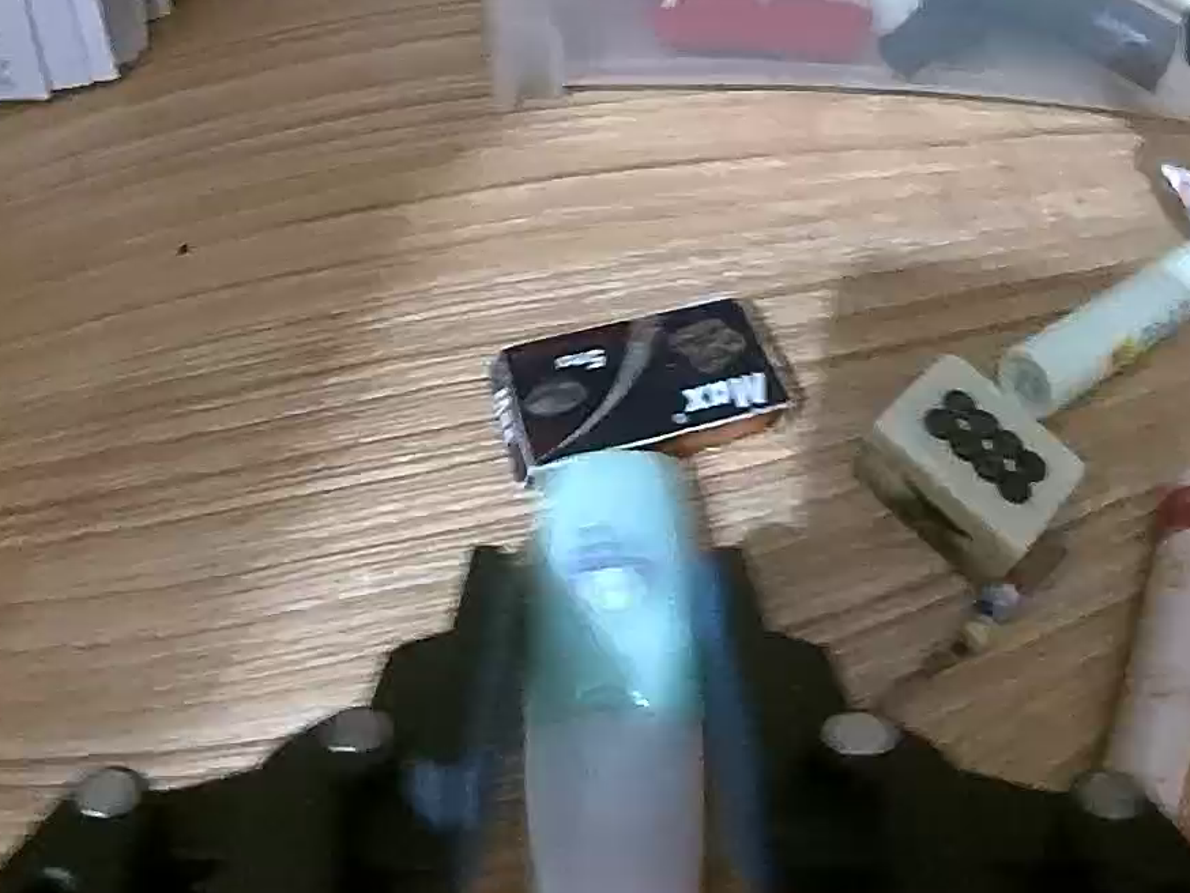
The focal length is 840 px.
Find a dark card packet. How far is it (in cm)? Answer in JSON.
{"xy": [651, 388], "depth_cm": 14.7}
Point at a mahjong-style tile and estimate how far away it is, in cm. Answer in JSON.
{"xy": [964, 456], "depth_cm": 12.8}
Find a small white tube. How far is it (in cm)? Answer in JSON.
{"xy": [1114, 327], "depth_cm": 14.9}
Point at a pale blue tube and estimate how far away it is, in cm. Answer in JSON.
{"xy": [612, 684], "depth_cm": 10.6}
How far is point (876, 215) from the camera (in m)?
0.187
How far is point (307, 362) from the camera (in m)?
0.157
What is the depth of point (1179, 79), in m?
0.209
